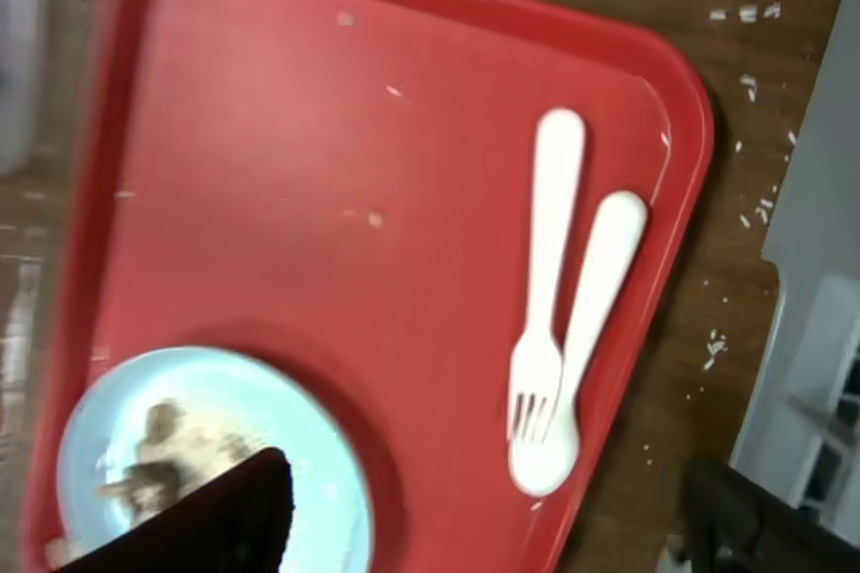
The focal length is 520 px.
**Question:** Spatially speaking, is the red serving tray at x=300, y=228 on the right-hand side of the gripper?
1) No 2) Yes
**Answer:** 1

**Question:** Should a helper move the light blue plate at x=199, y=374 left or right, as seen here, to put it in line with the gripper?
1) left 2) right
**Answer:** 2

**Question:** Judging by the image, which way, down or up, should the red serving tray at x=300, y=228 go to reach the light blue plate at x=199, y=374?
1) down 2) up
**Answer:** 1

